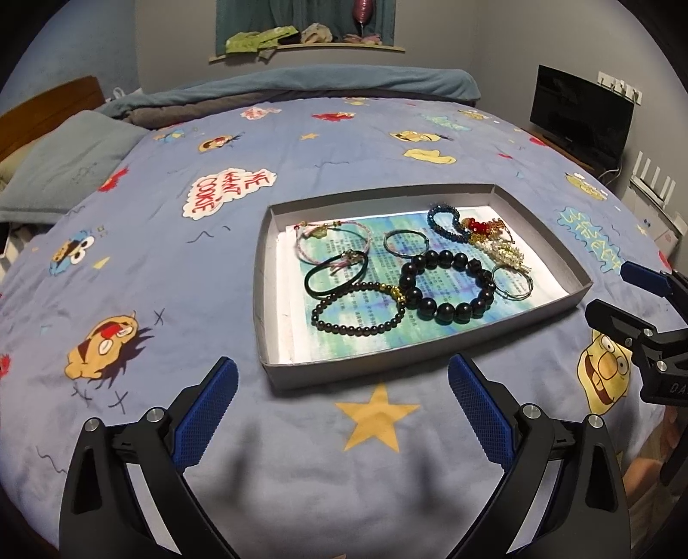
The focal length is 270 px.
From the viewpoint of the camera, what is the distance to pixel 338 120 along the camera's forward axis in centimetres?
63.0

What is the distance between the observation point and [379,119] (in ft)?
2.085

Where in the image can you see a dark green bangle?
[338,275]

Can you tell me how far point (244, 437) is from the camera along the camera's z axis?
0.469 feet

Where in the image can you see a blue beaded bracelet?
[447, 224]

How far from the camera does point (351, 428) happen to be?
0.498 feet

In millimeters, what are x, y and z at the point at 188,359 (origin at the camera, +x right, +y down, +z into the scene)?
(-123, 59, 178)

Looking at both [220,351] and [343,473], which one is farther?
[220,351]

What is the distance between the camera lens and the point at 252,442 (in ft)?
0.465

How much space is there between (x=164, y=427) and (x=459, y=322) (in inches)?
7.84

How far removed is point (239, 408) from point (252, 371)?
0.098 ft

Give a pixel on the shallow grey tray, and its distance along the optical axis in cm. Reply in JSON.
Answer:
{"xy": [275, 370], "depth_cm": 14.3}

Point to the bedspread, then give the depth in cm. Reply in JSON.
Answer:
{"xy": [172, 267], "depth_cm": 25.2}

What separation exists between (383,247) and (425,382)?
14.1 cm

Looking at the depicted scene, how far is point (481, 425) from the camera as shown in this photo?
7.5cm

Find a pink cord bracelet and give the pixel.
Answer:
[331, 239]

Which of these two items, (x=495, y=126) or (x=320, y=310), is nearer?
(x=320, y=310)

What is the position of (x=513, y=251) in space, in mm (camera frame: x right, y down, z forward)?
(186, -37, 249)

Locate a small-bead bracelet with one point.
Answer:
[359, 308]

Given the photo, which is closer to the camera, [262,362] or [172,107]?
[262,362]

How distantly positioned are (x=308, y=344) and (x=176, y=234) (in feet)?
0.807

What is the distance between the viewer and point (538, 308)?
158mm

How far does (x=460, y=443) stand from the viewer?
0.142 meters
